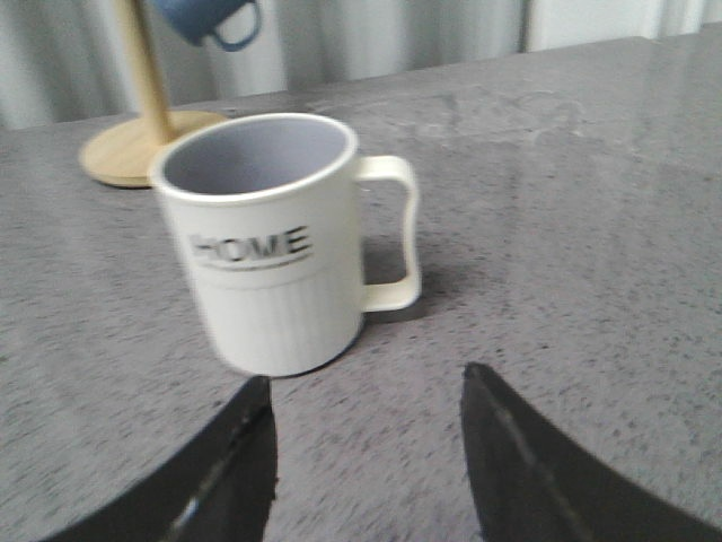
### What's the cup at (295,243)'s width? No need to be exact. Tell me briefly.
I'd estimate 107 mm.

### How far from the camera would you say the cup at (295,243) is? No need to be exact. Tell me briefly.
Around 219 mm.

